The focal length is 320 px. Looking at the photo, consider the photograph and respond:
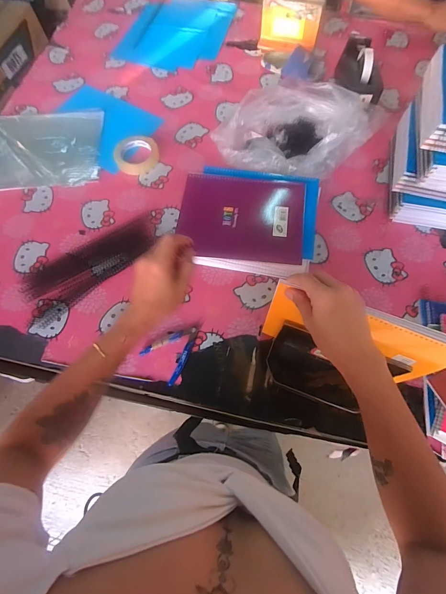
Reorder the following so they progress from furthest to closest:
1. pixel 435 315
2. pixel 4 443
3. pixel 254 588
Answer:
pixel 435 315 > pixel 4 443 > pixel 254 588

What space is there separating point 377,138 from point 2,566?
0.971 metres

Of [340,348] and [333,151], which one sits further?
[333,151]

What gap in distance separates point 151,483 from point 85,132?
0.869 metres

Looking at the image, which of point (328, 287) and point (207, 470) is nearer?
point (207, 470)

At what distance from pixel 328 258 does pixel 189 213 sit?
306 millimetres

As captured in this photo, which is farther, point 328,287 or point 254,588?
point 328,287

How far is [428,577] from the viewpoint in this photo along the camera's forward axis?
0.304 m

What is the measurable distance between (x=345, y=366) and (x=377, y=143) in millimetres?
674

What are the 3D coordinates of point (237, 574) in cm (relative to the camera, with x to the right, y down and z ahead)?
(1.1, 21.1, 24.2)

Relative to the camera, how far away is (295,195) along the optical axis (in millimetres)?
657

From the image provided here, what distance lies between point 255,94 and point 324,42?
461 mm

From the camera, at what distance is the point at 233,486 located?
30.2 cm

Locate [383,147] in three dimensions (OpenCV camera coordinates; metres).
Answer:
(0.396, -0.370, 0.788)

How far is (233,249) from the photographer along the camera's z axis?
2.029 feet

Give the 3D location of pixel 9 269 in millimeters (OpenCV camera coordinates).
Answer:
(-456, -58, 681)

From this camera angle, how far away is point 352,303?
0.362 meters

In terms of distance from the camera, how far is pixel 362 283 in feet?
2.151

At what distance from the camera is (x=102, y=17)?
1041mm

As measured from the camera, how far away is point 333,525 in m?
1.311

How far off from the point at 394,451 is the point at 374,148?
0.718 m

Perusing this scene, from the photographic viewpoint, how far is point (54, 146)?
812 millimetres

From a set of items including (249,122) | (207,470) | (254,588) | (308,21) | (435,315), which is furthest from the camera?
(308,21)
